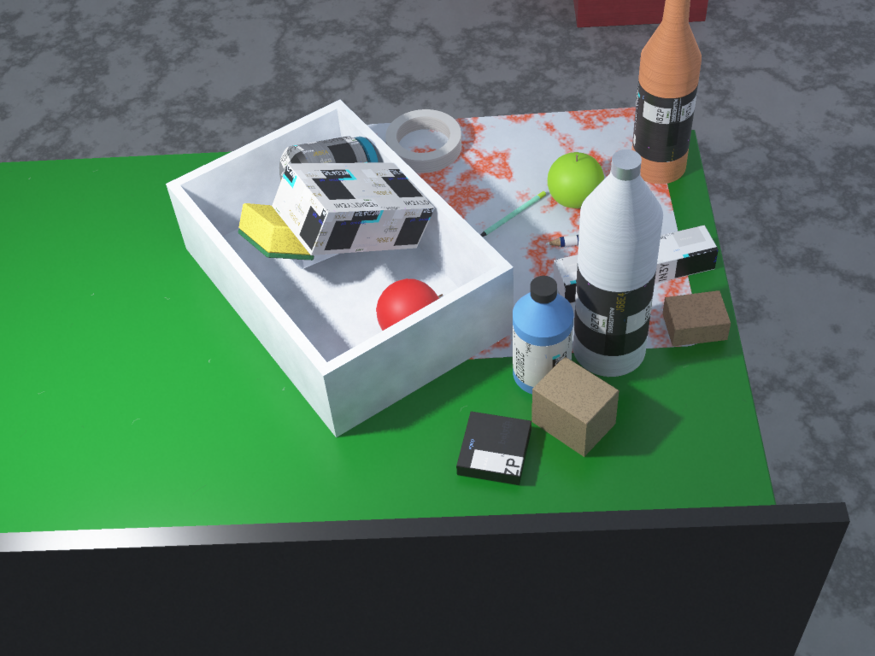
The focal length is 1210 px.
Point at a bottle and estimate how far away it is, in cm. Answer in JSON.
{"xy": [540, 332], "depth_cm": 134.3}
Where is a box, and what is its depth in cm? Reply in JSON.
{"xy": [494, 448], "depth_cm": 136.3}
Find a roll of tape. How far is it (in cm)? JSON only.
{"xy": [431, 123], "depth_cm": 172.8}
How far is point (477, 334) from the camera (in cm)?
144.6
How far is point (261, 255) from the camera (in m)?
1.593
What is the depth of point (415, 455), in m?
1.386
